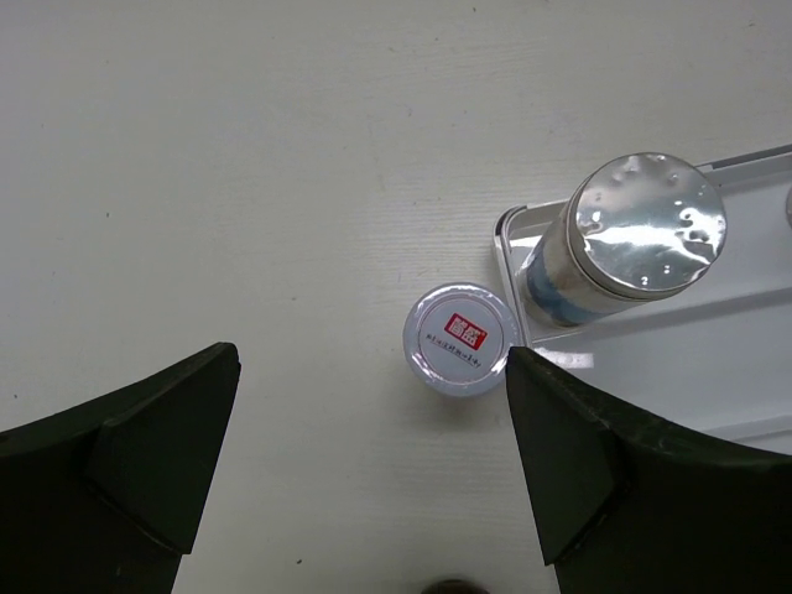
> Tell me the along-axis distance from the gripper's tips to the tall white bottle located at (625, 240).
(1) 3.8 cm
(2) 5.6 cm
2
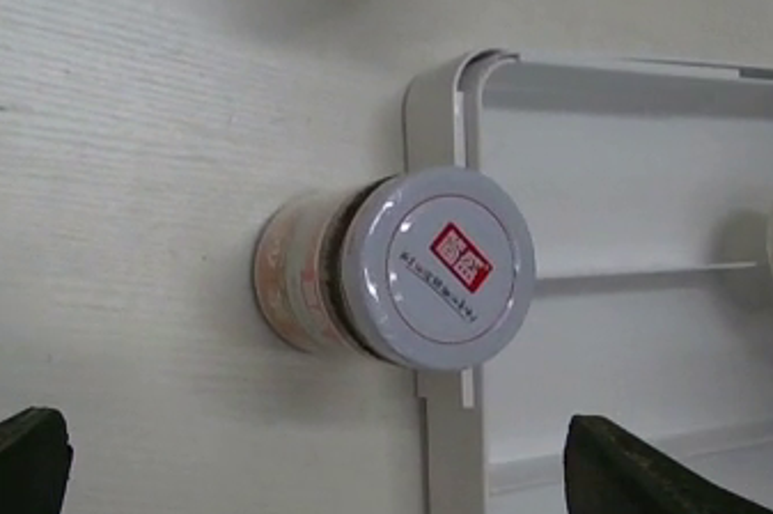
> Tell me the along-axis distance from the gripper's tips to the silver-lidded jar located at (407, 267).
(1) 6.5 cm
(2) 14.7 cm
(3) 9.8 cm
3
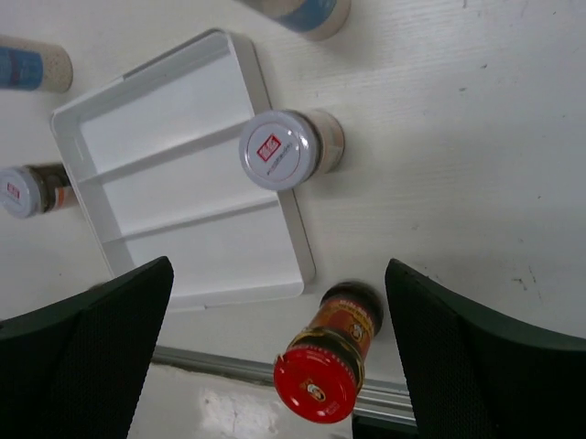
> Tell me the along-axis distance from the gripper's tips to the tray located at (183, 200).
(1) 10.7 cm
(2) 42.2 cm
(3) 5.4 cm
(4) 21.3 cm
4
